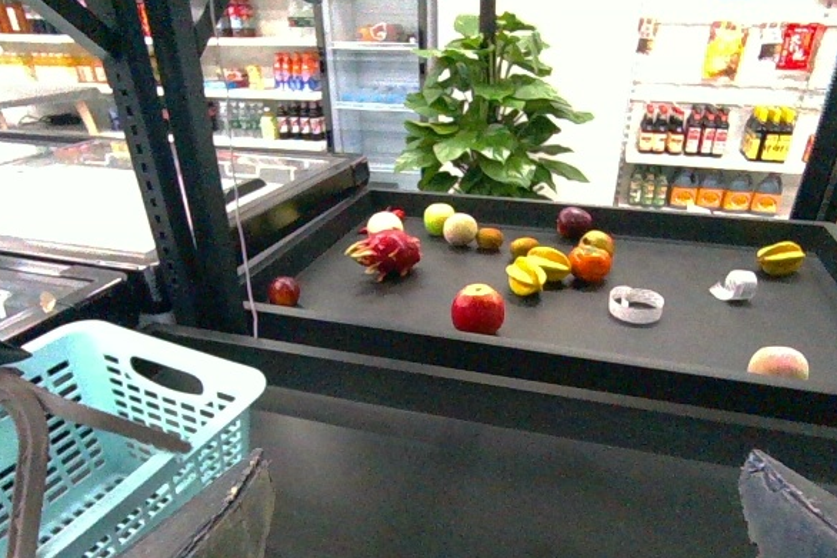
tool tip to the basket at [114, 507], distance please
~42.6 centimeters
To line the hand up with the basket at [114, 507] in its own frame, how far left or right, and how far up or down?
left 25.8 centimeters; down 25.3 centimeters
